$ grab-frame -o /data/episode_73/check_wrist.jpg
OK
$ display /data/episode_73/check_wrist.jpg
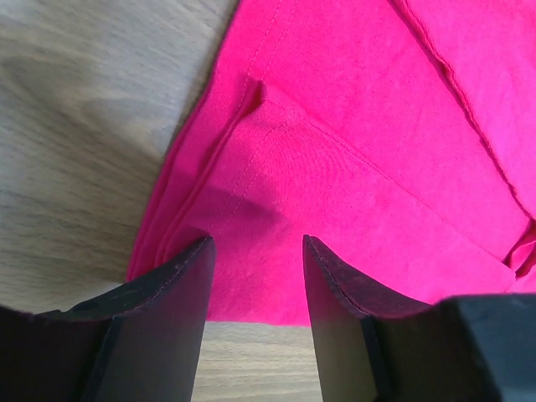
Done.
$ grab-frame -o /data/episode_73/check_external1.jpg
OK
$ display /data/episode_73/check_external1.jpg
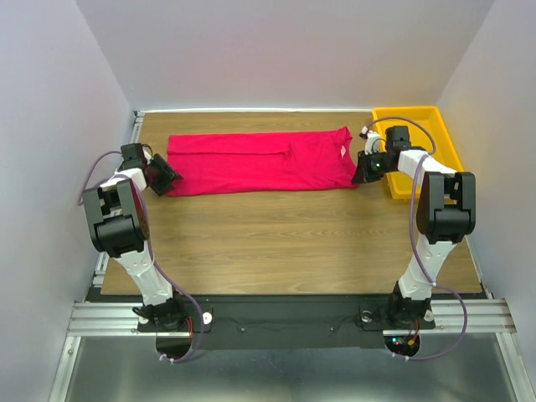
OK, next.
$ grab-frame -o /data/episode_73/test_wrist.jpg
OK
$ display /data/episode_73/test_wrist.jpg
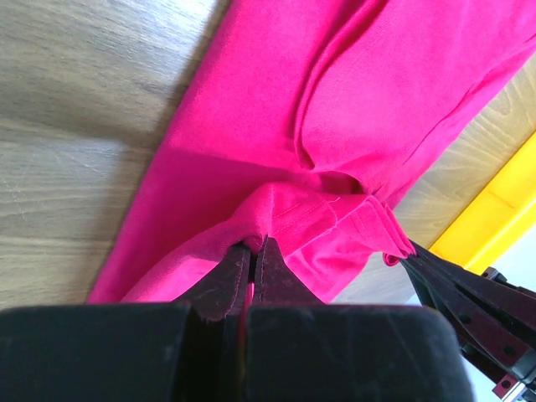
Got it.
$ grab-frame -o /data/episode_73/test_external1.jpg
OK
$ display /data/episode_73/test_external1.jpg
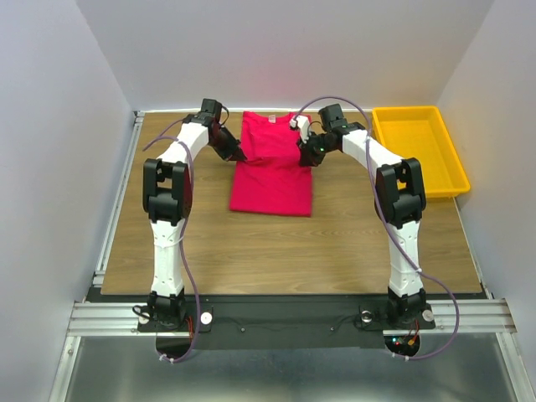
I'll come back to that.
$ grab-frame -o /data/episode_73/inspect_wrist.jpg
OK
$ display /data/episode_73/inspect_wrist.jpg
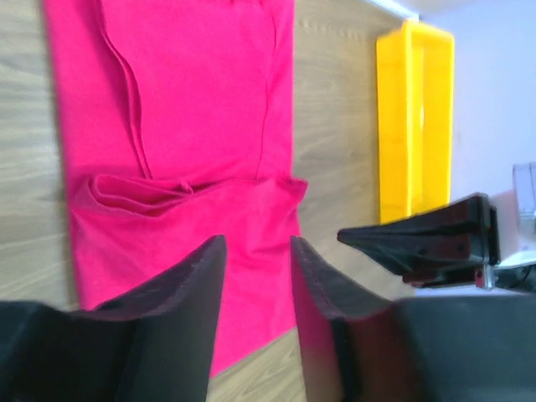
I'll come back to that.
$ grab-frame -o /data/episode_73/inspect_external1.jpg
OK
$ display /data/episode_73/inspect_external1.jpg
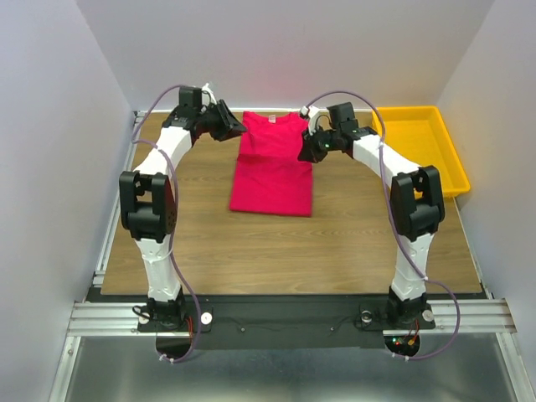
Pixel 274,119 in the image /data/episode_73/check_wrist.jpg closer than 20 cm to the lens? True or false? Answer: True.
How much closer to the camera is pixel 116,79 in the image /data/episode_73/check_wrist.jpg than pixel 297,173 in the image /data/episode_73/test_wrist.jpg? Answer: 9.9 cm.
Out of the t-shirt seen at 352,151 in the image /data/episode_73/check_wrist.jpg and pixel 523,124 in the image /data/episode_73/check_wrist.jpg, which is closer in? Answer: The t-shirt seen at 352,151 in the image /data/episode_73/check_wrist.jpg.
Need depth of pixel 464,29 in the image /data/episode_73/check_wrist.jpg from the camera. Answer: 19.1 cm.
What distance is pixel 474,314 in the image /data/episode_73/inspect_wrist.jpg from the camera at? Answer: 3.3 cm.
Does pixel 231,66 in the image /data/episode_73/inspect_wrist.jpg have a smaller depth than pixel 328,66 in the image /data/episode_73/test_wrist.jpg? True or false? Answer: False.
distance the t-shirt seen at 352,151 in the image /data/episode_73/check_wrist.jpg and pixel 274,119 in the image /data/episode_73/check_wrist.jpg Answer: 5.6 cm.
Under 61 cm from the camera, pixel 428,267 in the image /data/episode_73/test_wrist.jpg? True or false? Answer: True.
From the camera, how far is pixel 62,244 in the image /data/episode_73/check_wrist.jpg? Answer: 11.9 cm.
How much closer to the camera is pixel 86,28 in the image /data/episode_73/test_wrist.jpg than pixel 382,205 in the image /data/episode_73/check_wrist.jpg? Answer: 9.9 cm.
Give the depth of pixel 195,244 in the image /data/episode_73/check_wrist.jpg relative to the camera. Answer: 12.9 cm.
